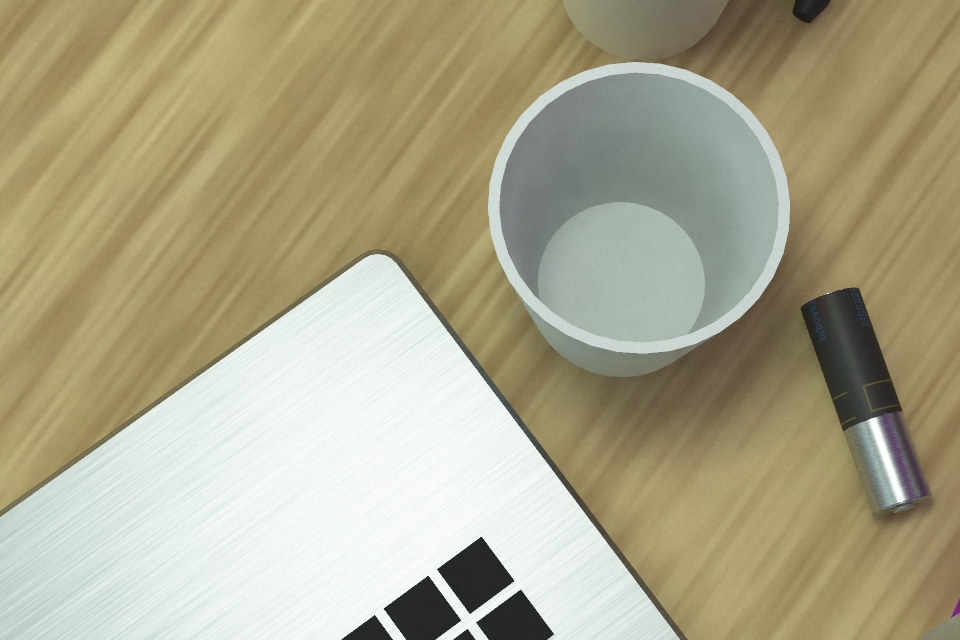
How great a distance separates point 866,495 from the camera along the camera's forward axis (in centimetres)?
71.4

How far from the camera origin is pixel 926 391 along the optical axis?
73.0cm

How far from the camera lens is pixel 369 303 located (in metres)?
0.724

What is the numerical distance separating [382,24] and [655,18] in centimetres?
9.7

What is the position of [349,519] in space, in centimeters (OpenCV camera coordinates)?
(-3.8, 5.8, 71.0)

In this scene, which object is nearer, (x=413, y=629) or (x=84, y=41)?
(x=413, y=629)

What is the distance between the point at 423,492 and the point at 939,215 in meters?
0.178

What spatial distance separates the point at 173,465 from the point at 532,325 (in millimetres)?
115

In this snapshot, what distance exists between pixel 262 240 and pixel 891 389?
0.632 feet

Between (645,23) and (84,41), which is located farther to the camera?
(84,41)

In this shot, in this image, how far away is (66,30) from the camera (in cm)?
75.6

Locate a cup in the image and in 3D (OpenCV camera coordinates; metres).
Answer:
(637, 214), at (0.047, -0.032, 0.738)

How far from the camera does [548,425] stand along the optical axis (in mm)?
728

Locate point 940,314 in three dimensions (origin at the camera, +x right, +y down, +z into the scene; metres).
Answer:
(0.138, -0.002, 0.735)

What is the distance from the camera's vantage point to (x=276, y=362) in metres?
0.720

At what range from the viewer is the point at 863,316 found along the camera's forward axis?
0.719 meters

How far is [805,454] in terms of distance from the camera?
2.382 ft
